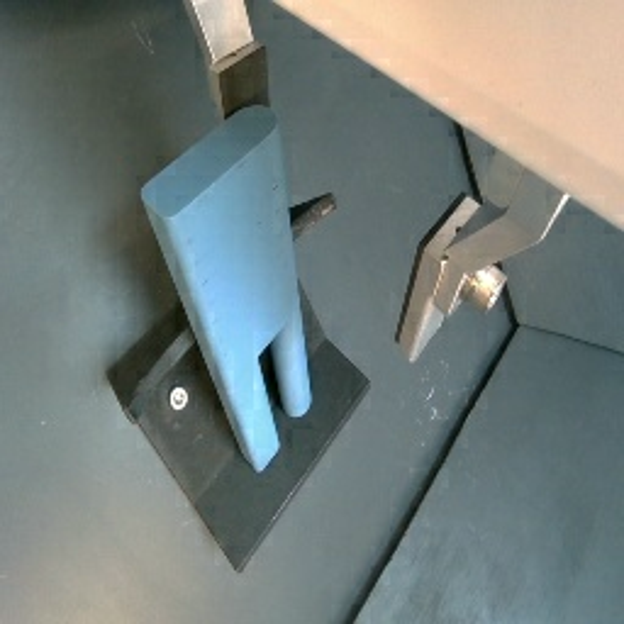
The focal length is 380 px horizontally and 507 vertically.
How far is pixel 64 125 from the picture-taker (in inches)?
7.54

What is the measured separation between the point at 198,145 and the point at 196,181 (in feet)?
0.048

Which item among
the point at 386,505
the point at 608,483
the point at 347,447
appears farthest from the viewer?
the point at 608,483

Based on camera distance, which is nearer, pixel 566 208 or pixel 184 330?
pixel 184 330

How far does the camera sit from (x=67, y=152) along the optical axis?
192 mm

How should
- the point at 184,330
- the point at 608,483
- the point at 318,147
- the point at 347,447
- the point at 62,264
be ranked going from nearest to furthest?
the point at 184,330
the point at 62,264
the point at 318,147
the point at 347,447
the point at 608,483

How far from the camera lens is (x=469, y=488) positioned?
13.09 inches

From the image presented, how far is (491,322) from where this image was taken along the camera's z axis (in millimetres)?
393

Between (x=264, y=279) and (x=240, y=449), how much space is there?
0.362ft

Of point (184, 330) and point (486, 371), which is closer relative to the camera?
point (184, 330)

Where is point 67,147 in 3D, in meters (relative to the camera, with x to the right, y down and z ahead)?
(-0.121, -0.063, 0.192)

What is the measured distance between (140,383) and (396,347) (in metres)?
0.221

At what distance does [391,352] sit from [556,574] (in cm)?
19.1

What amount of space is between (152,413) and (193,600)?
9.6cm

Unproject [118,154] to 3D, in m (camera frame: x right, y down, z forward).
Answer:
(-0.101, -0.064, 0.205)

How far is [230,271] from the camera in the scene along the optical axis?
0.469ft

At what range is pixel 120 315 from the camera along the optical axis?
0.680 ft

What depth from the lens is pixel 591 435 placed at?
35.7 centimetres

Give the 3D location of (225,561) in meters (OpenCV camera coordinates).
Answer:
(-0.051, 0.121, 0.243)

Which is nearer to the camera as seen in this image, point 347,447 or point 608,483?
point 347,447

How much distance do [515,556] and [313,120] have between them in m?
0.308

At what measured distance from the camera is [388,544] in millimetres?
321

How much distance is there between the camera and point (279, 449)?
0.236 meters
